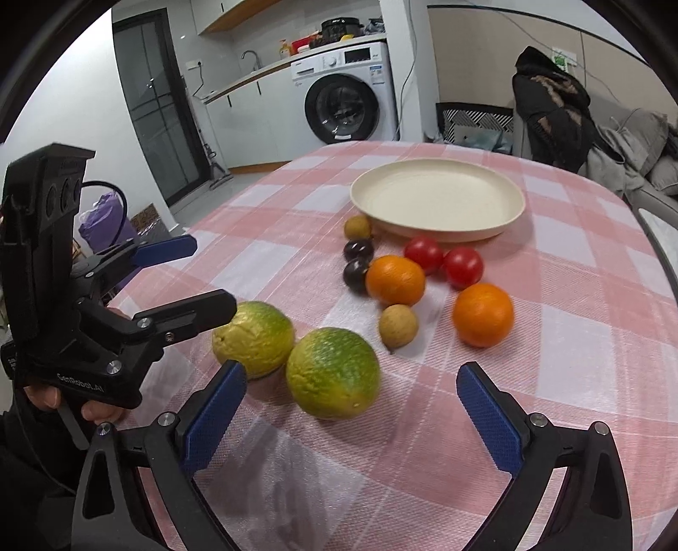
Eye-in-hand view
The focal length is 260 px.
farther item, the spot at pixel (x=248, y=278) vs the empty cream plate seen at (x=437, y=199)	The empty cream plate seen at (x=437, y=199).
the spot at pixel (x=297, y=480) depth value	11 centimeters.
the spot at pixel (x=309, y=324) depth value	19 centimeters.
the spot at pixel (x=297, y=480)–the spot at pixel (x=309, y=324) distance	11 centimeters.
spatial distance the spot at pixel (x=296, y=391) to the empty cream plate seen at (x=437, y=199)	26 centimeters.
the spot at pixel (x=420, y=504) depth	9 centimeters.
